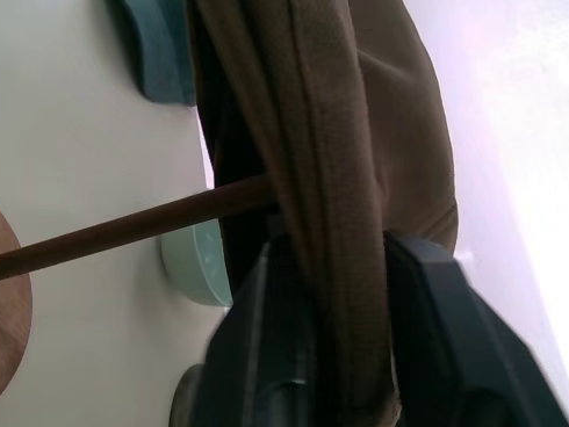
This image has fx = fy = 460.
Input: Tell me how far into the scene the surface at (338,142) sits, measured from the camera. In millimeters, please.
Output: Approx. 72 mm.
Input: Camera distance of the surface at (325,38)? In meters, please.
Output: Approx. 0.076 m.
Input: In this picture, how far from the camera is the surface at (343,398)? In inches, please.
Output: Approx. 2.9 in.
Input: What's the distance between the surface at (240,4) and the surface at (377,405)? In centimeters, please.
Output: Approx. 7.2 cm.
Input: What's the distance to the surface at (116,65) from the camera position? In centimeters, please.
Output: Approx. 44.9 cm.
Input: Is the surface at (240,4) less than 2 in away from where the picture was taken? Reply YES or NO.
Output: NO.
